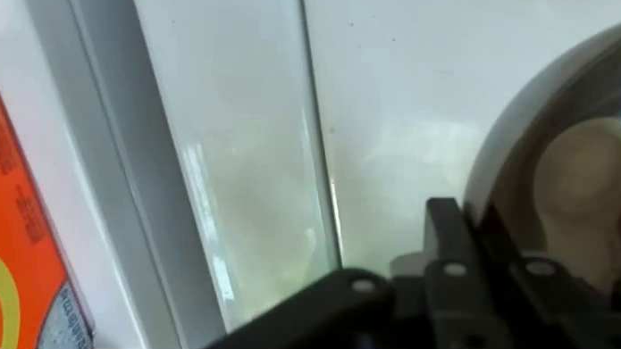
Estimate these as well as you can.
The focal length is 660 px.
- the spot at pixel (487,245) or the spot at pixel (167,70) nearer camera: the spot at pixel (487,245)
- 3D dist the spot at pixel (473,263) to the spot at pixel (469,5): 18cm
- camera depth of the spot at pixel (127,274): 46cm
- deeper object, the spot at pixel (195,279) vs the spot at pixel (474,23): the spot at pixel (195,279)
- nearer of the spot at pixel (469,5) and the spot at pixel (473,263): the spot at pixel (473,263)
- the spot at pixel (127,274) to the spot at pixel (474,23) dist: 30cm
